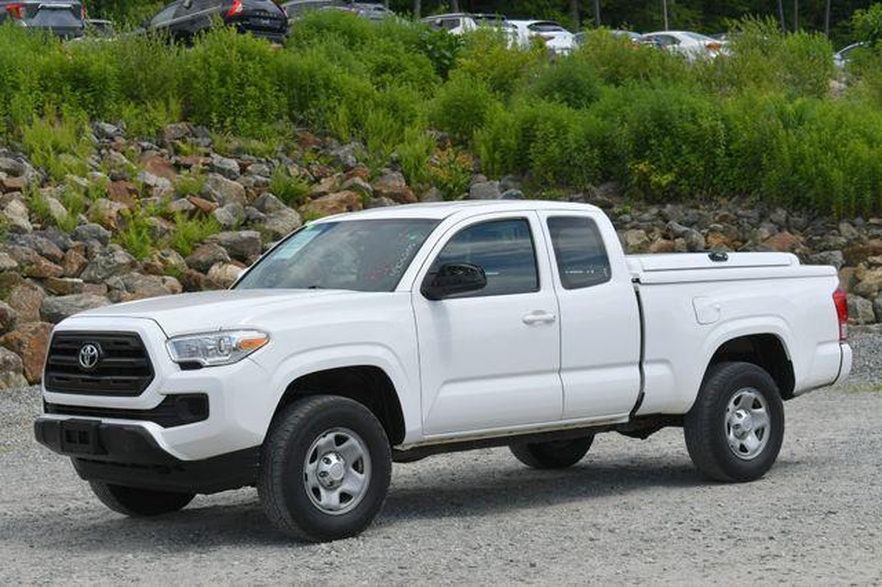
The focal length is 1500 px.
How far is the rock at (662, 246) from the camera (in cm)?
2132.8
